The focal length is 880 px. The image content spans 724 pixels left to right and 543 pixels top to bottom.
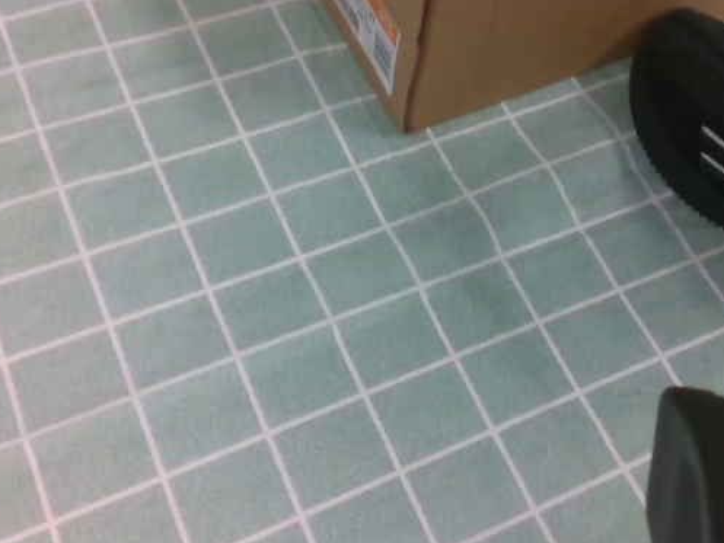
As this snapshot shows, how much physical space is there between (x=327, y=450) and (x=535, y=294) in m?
0.126

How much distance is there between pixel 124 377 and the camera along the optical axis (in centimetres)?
39.7

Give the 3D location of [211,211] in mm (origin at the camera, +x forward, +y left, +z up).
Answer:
(437, 74, 30)

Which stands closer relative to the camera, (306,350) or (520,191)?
(306,350)

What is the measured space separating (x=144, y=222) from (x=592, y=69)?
0.256m

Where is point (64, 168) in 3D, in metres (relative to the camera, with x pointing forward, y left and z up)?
(0.444, 0.147, 0.051)

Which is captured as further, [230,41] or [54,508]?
[230,41]

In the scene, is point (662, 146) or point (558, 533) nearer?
point (558, 533)

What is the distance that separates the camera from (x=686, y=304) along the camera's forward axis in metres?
0.426

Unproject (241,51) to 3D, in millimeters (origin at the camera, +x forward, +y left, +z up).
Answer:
(482, 66, 120)

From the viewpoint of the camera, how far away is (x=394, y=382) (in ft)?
1.317

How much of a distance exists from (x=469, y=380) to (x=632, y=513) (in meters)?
0.090

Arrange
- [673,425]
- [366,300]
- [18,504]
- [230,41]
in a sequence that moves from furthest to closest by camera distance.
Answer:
1. [230,41]
2. [366,300]
3. [18,504]
4. [673,425]

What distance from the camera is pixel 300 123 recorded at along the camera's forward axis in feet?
1.520

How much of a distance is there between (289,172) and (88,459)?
16.7 centimetres

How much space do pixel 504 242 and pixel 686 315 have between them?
0.094 metres

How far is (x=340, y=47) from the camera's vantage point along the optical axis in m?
0.488

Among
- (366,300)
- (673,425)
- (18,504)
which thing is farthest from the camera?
(366,300)

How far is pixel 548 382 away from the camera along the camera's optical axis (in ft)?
1.329

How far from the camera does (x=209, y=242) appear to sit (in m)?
0.430

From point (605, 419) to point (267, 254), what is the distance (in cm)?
17.7

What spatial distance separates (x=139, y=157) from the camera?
0.449 meters

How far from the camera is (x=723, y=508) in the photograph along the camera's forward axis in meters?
0.078
